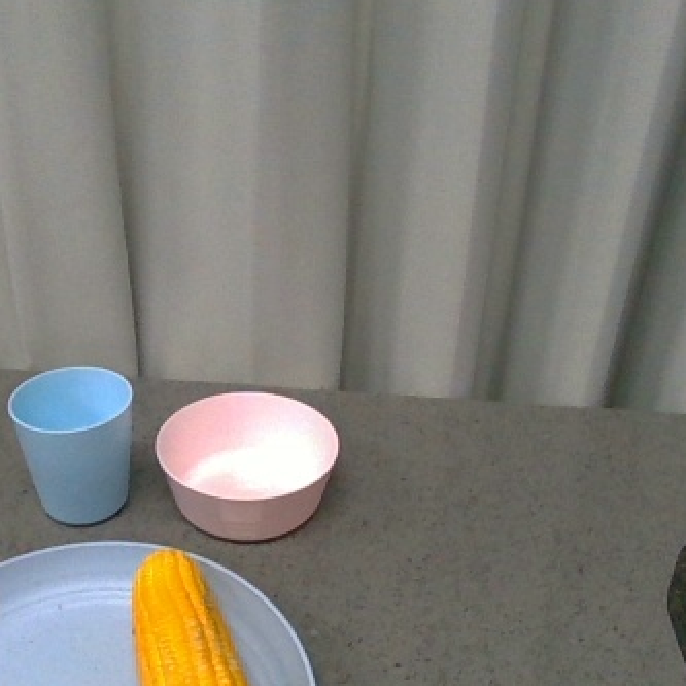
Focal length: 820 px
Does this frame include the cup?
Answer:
yes
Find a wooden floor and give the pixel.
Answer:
wooden floor not found
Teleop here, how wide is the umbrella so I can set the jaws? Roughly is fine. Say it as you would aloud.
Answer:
can't see any umbrella
